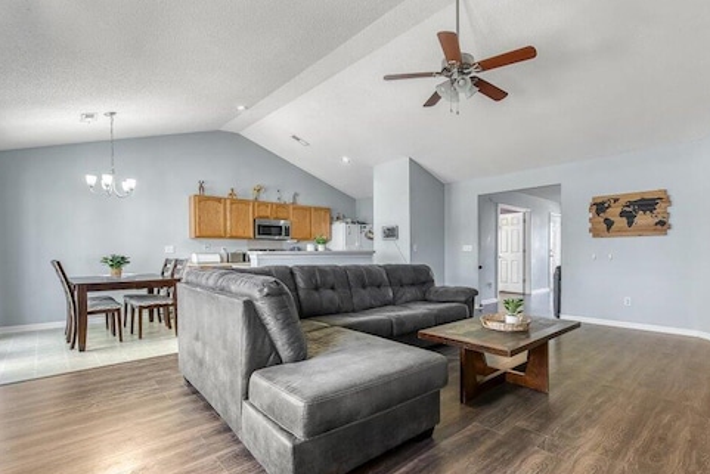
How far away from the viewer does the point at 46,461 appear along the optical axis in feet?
6.23

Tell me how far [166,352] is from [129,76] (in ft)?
9.12

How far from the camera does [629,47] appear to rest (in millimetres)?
3556

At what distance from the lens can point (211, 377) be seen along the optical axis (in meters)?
2.38

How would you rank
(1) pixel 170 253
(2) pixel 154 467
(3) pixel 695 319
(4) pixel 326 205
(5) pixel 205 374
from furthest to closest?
(4) pixel 326 205 → (1) pixel 170 253 → (3) pixel 695 319 → (5) pixel 205 374 → (2) pixel 154 467

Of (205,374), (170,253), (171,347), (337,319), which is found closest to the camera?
(205,374)

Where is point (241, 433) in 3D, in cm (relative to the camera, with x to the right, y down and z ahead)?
(-61, 103, 199)

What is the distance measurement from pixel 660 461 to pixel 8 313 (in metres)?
6.84

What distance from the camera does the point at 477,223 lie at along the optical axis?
273 inches

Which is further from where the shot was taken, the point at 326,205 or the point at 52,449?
the point at 326,205

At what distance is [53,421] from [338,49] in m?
3.84

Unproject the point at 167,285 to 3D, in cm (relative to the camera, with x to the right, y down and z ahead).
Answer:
(-238, 61, 467)

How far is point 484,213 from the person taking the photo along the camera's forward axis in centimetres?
726

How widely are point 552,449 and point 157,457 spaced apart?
2123 millimetres

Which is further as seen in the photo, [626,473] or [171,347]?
[171,347]

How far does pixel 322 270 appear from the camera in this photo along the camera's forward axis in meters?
3.79

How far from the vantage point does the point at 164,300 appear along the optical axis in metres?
4.84

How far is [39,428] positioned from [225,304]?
145cm

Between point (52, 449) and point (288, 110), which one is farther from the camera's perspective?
point (288, 110)

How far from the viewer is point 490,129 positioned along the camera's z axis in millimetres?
5248

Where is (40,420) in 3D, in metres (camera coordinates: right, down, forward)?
(-2.04, 1.18, 2.34)

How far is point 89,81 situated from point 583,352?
5.45 metres

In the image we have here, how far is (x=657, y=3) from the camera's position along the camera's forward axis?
308 cm
